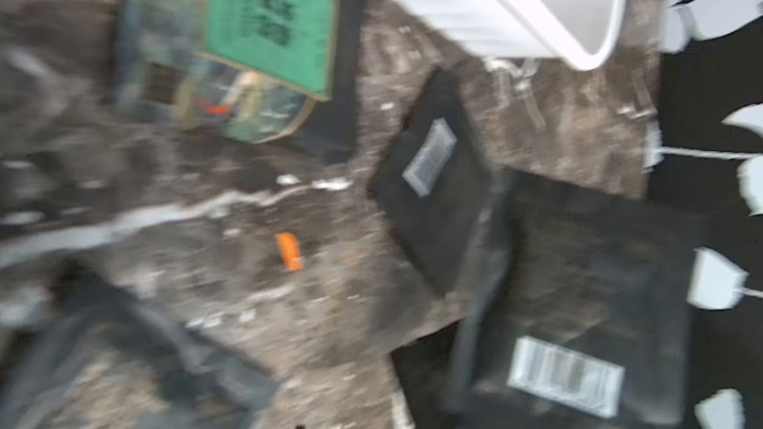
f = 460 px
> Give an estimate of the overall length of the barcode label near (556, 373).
approx. 0.036 m
